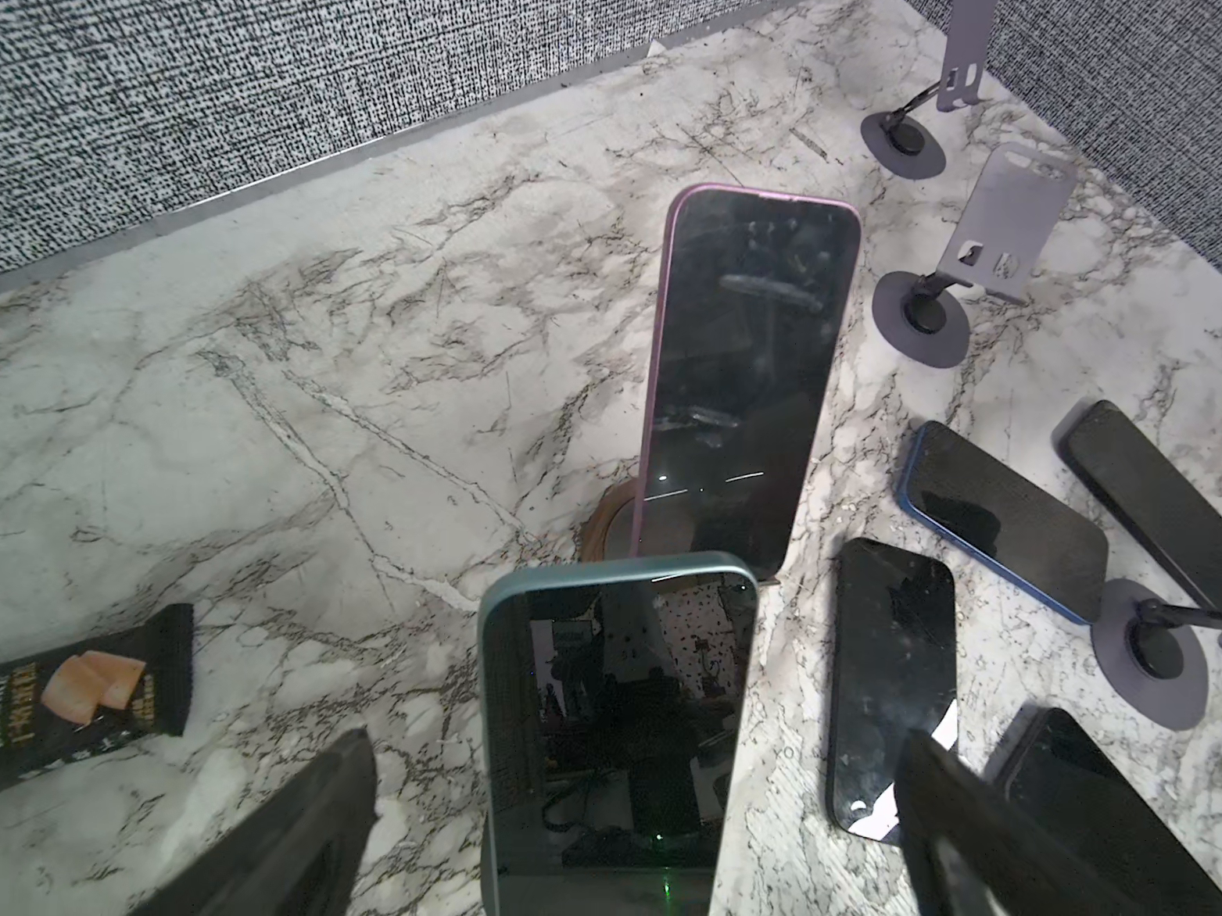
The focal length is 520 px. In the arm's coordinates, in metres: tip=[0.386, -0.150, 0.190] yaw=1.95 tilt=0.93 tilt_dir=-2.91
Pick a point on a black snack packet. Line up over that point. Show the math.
Black snack packet: pixel (59, 706)
Going straight down, the gripper lands at: (594, 742)
Offset right in the image ≈ -0.195 m
Offset up in the image ≈ 0.009 m
Image right, in the arm's axes = (cos(yaw), sin(yaw)) = (cos(1.95), sin(1.95)) = (-0.370, 0.929)
Image up, in the arm's axes = (-sin(yaw), cos(yaw)) = (-0.929, -0.370)
Move = offset right × image right + offset up × image up = -0.195 × (-0.370, 0.929) + 0.009 × (-0.929, -0.370) = (0.064, -0.184) m
New position = tip + move = (0.386, -0.150) + (0.064, -0.184) = (0.450, -0.334) m
Distance to move = √(0.064² + (-0.184)²) = 0.195 m
Lined up before the move (within 0.02 m)? 0.195 ≥ 0.02, so no
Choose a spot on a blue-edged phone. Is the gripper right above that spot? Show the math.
Blue-edged phone: pixel (618, 644)
Going straight down, the gripper lands at: (594, 742)
Offset right in the image ≈ 0.003 m
Offset up in the image ≈ 0.020 m
Image right, in the arm's axes = (cos(yaw), sin(yaw)) = (cos(1.95), sin(1.95)) = (-0.370, 0.929)
Image up, in the arm's axes = (-sin(yaw), cos(yaw)) = (-0.929, -0.370)
Move = offset right × image right + offset up × image up = 0.003 × (-0.370, 0.929) + 0.020 × (-0.929, -0.370) = (-0.020, -0.005) m
New position = tip + move = (0.386, -0.150) + (-0.020, -0.005) = (0.366, -0.155) m
Distance to move = √((-0.020)² + (-0.005)²) = 0.021 m
Lined up (within 0.02 m)? 0.021 ≥ 0.02, so no
